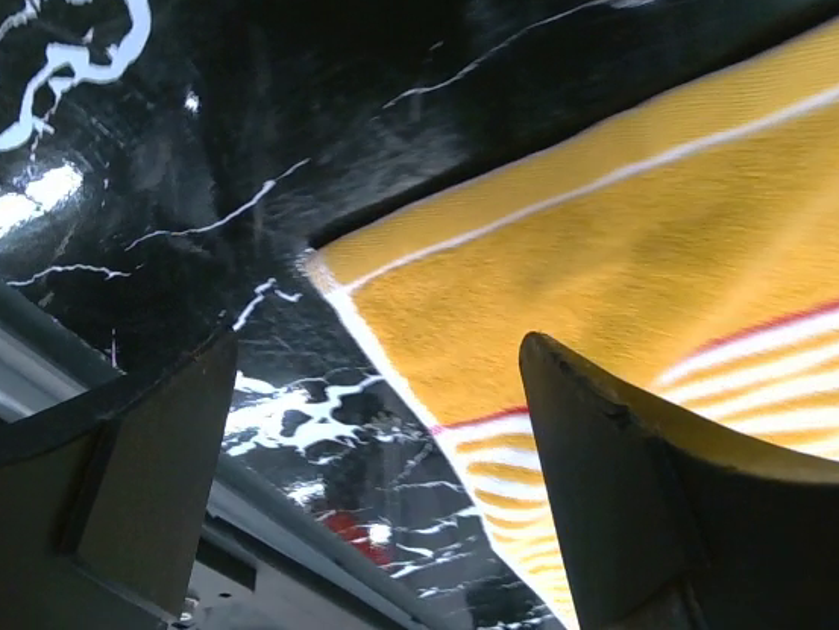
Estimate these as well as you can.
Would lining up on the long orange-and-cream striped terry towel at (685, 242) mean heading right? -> yep
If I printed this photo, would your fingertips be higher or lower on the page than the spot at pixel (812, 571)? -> The fingertips are higher in the photo.
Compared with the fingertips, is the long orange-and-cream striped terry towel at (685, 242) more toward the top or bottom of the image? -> The long orange-and-cream striped terry towel at (685, 242) is nearer the top of the image than the fingertips.
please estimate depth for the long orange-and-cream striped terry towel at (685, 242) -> The camera is 15.1cm from the long orange-and-cream striped terry towel at (685, 242).
